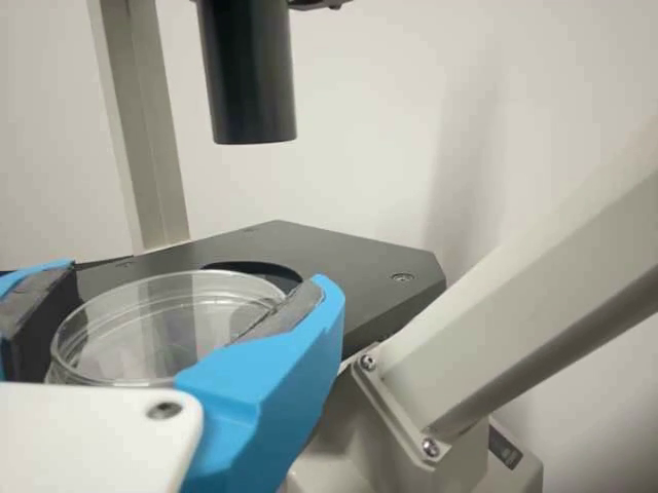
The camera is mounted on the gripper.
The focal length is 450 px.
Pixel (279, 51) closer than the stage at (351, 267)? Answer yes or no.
Yes.
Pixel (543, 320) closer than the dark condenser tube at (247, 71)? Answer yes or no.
Yes.
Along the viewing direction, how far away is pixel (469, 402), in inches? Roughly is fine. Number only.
6
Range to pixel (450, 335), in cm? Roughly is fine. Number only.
16
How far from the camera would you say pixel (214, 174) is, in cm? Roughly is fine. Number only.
62
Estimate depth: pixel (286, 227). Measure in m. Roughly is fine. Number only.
0.36
